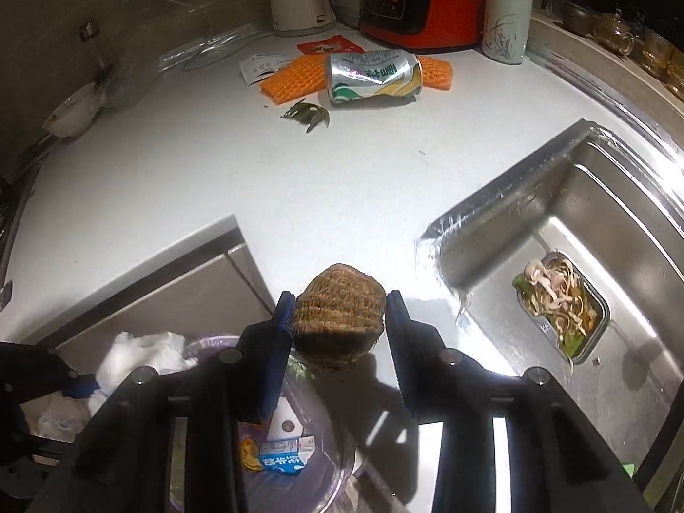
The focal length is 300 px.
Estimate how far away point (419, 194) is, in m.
0.251
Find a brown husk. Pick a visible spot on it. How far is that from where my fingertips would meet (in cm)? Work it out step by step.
Where the fingertips would meet: pixel (341, 307), depth ≈ 12.9 cm
Brown husk: pixel (341, 319), depth ≈ 10.5 cm
Forward = object depth - fingertip depth = 10.5 - 12.9 = -2.4 cm
Right of the fingertips ≈ -0.1 cm
Down from the fingertips ≈ -0.2 cm
Total distance = sqrt(forward^2 + right^2 + down^2) = sqrt((-2.4)^2 + (-0.1)^2 + (-0.2)^2) = 2.4 cm
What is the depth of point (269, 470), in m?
0.384
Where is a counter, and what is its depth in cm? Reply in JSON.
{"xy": [224, 167], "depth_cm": 29.9}
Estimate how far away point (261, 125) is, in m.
0.340
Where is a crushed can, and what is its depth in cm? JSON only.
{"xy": [375, 77], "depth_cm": 30.5}
